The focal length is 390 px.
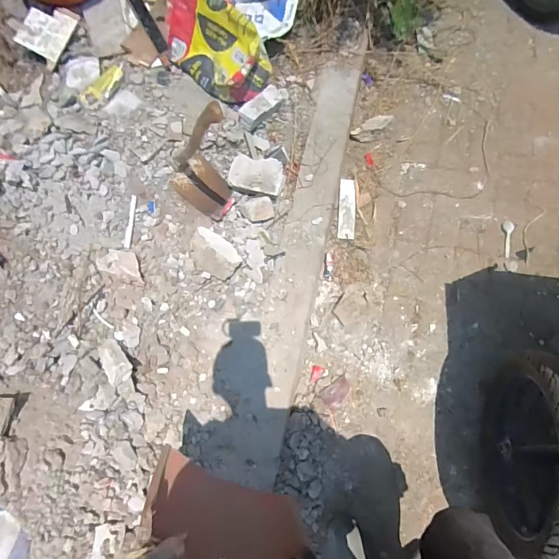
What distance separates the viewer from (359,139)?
1.593 m

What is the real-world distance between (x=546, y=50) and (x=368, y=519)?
1.948 m

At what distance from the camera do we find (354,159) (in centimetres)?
159.0

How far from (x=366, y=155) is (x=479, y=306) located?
2.394ft

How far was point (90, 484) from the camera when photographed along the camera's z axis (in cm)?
107.5

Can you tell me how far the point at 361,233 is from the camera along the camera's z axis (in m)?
1.489

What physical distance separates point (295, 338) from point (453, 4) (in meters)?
1.743

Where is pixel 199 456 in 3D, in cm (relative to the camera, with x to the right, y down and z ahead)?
(-24.0, 52.9, 118.2)

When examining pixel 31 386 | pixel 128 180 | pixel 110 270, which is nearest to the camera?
pixel 31 386

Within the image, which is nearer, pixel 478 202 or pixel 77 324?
pixel 77 324

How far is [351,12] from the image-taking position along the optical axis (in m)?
1.625

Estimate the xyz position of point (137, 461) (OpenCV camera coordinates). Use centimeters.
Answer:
(-40.3, 51.7, 112.6)

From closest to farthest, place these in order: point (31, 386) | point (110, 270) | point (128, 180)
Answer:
point (31, 386) → point (110, 270) → point (128, 180)

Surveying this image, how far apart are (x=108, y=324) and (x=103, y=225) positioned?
38.4cm

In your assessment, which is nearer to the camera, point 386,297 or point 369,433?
point 369,433

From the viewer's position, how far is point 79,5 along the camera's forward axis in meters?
1.708

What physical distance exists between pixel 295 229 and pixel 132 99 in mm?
854

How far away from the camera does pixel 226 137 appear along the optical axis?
5.088 ft

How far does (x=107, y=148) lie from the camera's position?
1489 millimetres

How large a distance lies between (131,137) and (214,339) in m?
0.847

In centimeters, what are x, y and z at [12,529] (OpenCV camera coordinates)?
(-66.9, 62.7, 99.5)

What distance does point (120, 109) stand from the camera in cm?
153.4

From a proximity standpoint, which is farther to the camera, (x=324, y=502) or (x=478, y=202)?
(x=478, y=202)
